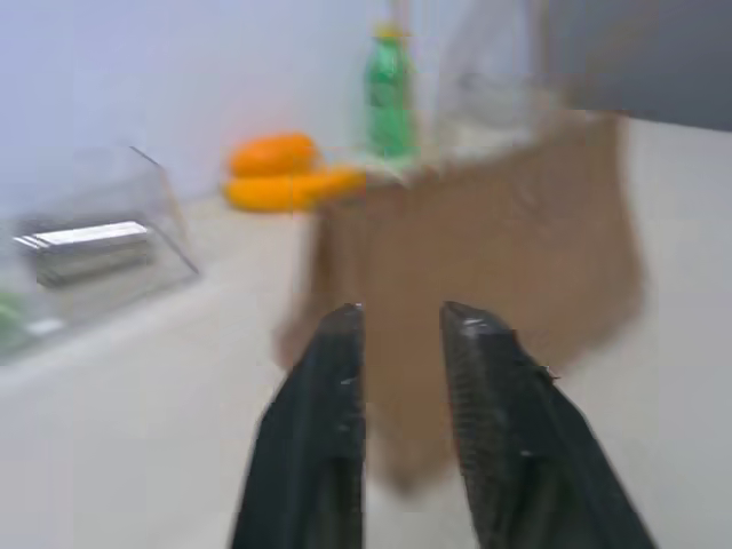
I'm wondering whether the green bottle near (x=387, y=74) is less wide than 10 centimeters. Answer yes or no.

Yes.

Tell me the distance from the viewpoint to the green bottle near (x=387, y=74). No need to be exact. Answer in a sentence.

From the viewpoint of this photo, the green bottle near (x=387, y=74) is 58 centimeters away.

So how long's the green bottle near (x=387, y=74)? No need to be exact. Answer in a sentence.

The true length of the green bottle near (x=387, y=74), not its pixel size, is 17 centimeters.

